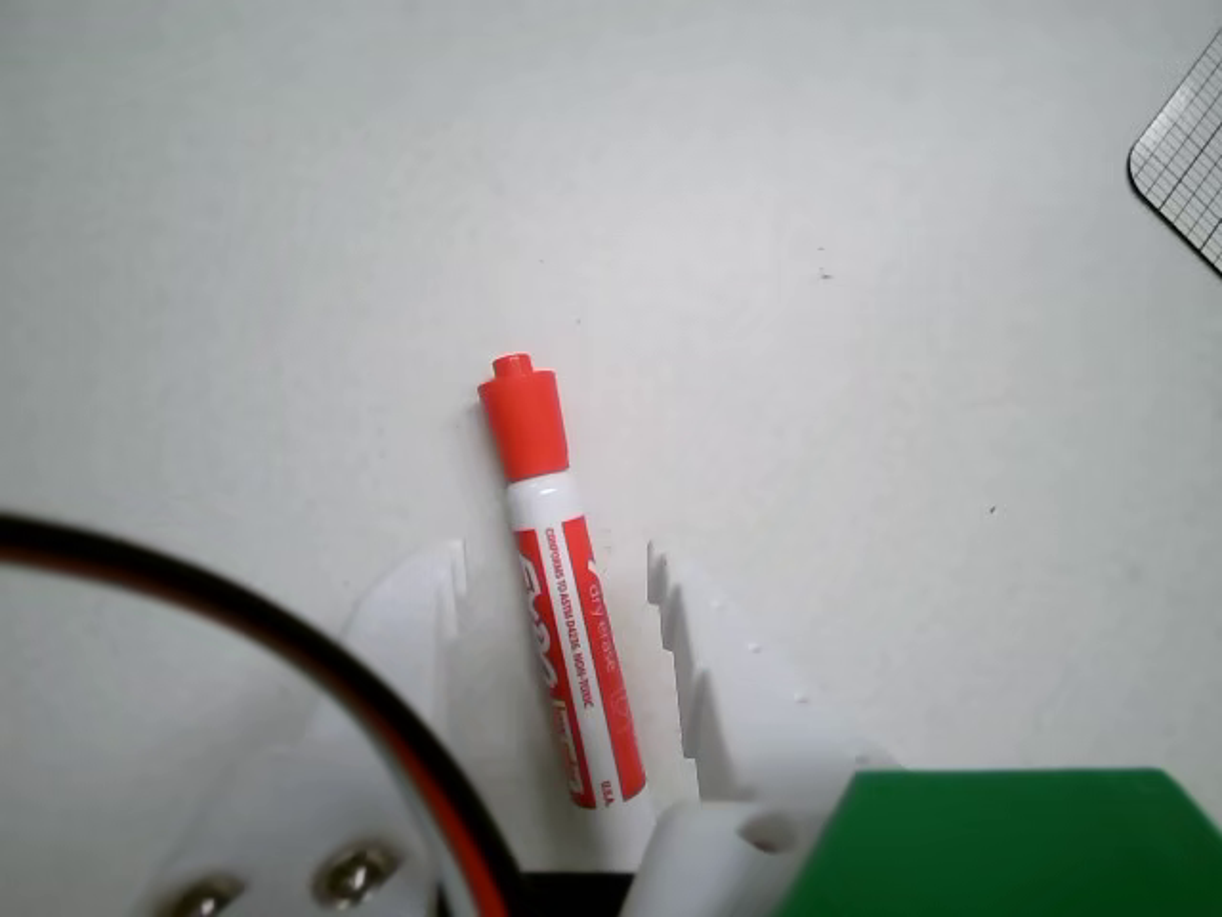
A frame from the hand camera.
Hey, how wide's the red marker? Close to 0.7 inches.
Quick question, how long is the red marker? That's around 4.4 inches.
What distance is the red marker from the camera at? Around 6.3 inches.
